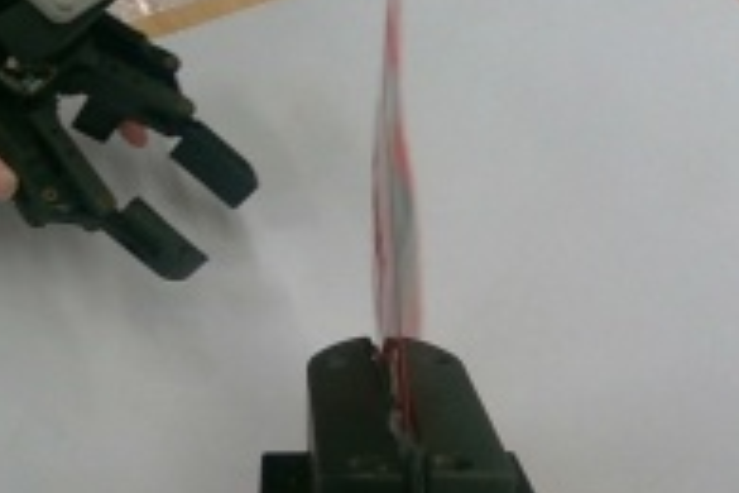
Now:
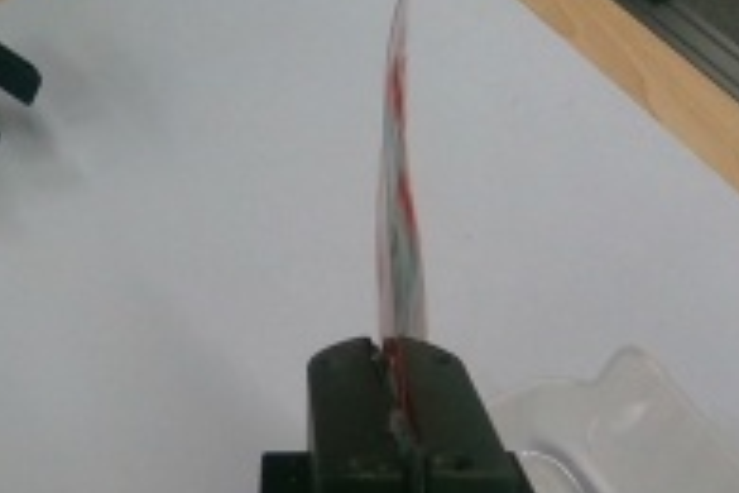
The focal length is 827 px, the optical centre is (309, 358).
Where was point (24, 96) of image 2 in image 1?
[230, 199]
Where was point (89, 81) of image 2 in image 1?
[299, 166]
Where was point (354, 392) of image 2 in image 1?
on the gripper
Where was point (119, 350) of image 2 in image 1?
out of view
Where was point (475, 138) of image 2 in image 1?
out of view
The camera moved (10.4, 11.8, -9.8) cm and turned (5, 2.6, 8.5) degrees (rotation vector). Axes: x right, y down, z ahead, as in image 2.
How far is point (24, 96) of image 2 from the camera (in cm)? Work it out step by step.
Same point in image 1: (230, 199)
Lens distortion: small
Corrected for the turn = (230, 199) rotated by (-5, -2.6, -8.5) degrees = (176, 288)
Parallax in y = 288 - 96 = 192 px
Pixels from centre = 288 - 358 = -70 px
Depth = (focal length * move down - pixels from centre * move ahead) / parallax = (827 * 11.8 - (-70) * (-9.8)) / 192 = (9758.6 - 686) / 192 = 9072.6 / 192 = 47.3 cm
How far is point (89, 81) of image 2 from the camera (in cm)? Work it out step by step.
Same point in image 1: (299, 166)
Lens distortion: small
Corrected for the turn = (299, 166) rotated by (-5, -2.6, -8.5) degrees = (239, 246)
Parallax in y = 246 - 81 = 165 px
Pixels from centre = 246 - 358 = -112 px
Depth = (focal length * move down - pixels from centre * move ahead) / parallax = (827 * 11.8 - (-112) * (-9.8)) / 165 = (9758.6 - 1097.6) / 165 = 8661 / 165 = 52.5 cm
